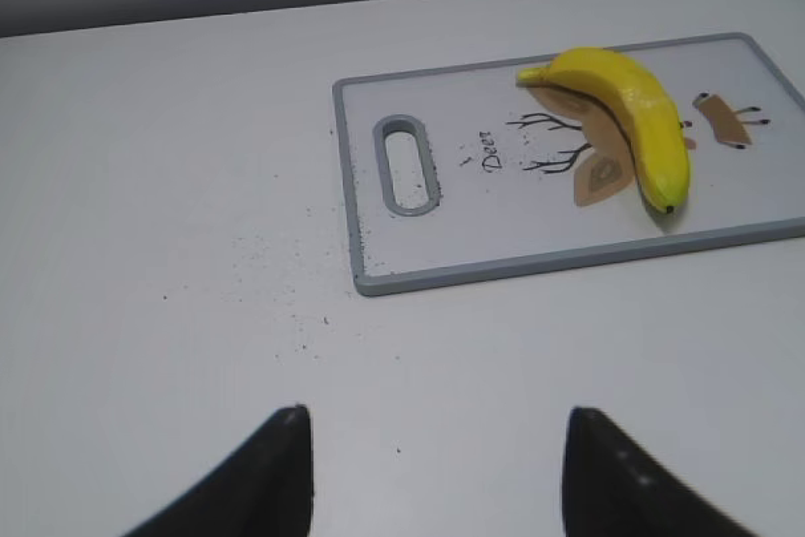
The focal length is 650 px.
the board at (435, 255) distance from lens: 43.6 cm
